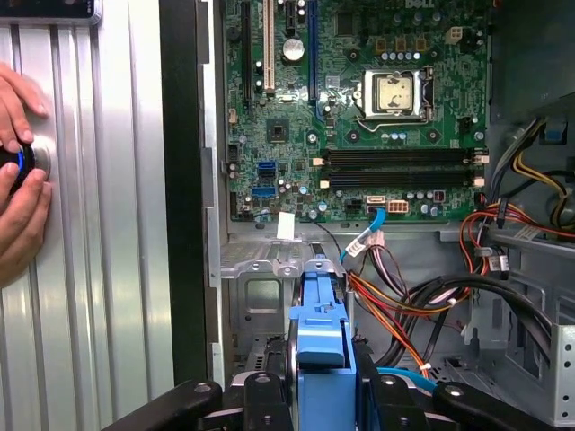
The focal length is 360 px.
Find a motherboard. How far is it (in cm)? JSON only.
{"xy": [358, 98], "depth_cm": 33.3}
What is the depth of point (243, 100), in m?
0.333
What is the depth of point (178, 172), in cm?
18.6
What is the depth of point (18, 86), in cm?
34.1
